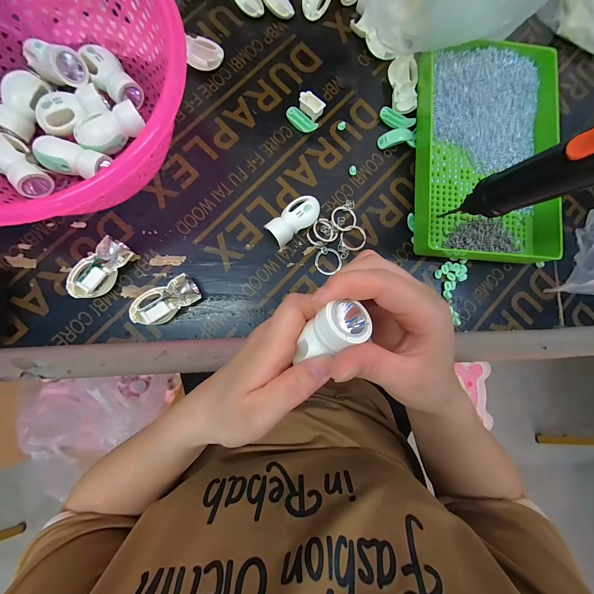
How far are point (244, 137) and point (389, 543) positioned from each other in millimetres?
394

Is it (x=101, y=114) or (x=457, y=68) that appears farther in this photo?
(x=457, y=68)

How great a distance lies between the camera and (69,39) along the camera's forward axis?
0.271 metres

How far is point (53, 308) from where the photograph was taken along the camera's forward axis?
26.7cm

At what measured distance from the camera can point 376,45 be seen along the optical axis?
1.001 ft

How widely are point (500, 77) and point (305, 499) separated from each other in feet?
1.567

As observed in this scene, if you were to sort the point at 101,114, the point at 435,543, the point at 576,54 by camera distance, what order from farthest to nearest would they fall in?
1. the point at 576,54
2. the point at 101,114
3. the point at 435,543

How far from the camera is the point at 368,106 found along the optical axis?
0.310m

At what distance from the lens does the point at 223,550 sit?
0.176m

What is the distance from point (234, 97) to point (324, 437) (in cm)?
39.5

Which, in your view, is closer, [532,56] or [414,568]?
[414,568]

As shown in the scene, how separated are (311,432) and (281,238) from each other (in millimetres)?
211

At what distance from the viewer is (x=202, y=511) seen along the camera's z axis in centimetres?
19.7

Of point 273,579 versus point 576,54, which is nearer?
point 273,579

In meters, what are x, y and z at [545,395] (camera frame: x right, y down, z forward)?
(0.969, 0.383, 1.009)

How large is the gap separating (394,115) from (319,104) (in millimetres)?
91

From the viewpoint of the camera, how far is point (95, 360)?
0.250 metres

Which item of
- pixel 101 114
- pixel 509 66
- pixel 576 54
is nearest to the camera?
pixel 101 114

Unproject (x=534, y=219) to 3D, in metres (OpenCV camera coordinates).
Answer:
(0.271, -0.089, 0.296)

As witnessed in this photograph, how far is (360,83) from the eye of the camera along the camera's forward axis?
0.312 metres

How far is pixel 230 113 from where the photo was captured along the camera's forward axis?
0.298 meters

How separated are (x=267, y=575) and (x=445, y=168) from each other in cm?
40.0

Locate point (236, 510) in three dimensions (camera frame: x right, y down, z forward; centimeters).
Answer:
(-4.7, 16.4, 19.9)
